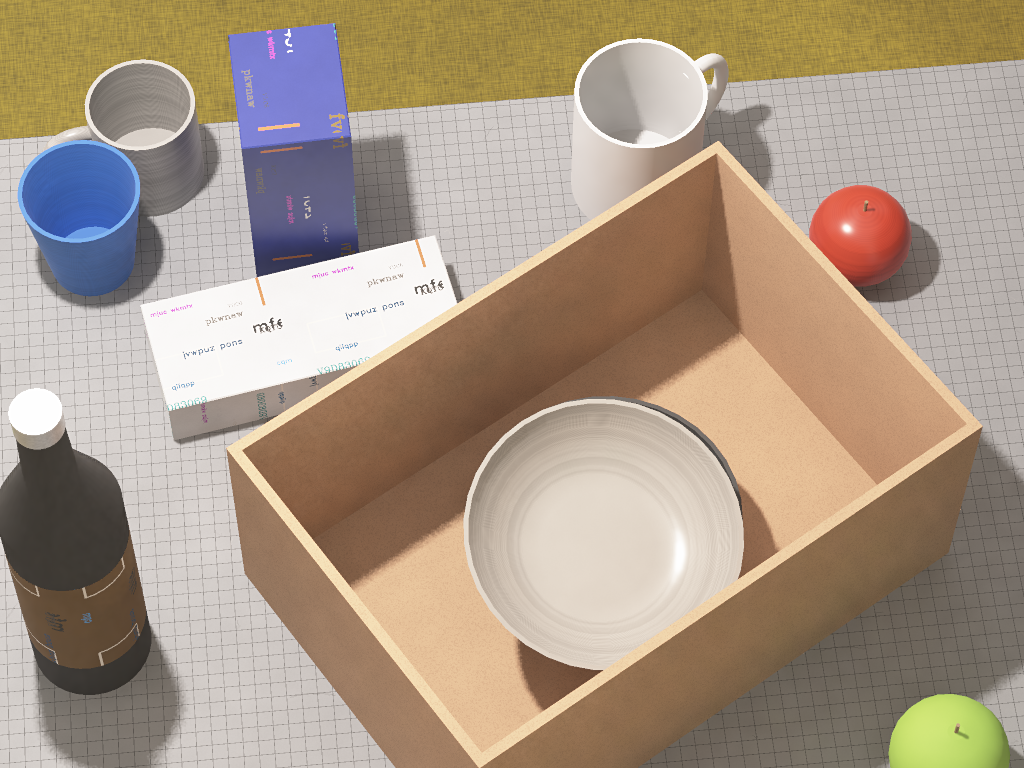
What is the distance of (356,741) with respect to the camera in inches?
80.52

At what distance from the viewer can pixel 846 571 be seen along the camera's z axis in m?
2.009

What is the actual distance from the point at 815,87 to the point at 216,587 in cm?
57.0

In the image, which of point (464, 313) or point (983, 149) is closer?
point (464, 313)

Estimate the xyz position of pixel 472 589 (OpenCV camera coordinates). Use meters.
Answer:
(-0.026, 0.133, 2.096)

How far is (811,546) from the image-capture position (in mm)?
1932

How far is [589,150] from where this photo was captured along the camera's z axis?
2173 mm

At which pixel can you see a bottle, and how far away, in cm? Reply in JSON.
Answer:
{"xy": [71, 555], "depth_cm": 189.7}

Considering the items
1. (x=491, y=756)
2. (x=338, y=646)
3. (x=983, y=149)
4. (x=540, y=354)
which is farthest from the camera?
(x=983, y=149)

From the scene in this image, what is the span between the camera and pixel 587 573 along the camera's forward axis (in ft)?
6.665

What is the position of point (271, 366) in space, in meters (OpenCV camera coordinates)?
(-0.159, -0.012, 2.134)

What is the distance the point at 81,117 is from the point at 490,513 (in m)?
1.136

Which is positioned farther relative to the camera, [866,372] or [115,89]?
[115,89]

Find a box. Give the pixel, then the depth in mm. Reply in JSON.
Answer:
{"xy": [287, 332], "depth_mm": 2147}

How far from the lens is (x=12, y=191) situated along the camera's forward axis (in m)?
2.251

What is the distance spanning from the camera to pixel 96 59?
120.85 inches

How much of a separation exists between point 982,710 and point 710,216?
37.6 cm

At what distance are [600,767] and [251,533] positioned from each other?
0.263m

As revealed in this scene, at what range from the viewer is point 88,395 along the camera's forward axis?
217.0 cm
